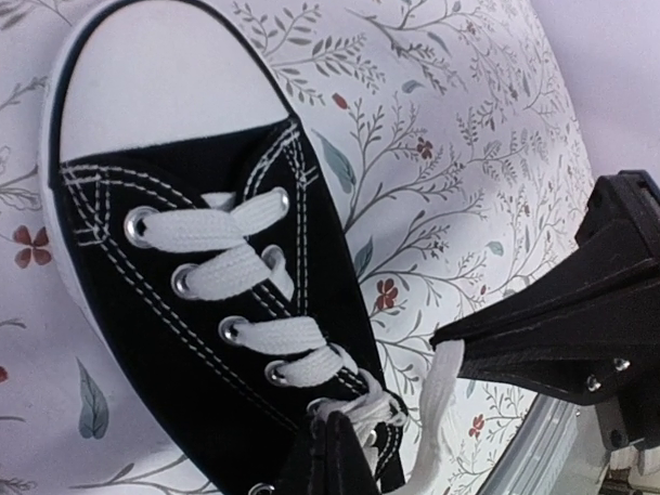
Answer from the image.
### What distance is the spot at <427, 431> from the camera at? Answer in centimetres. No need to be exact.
That's 10 centimeters.

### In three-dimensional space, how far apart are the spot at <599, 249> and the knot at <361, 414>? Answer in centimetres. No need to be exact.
I'd say 9 centimeters.

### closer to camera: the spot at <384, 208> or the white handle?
I can't see the white handle here.

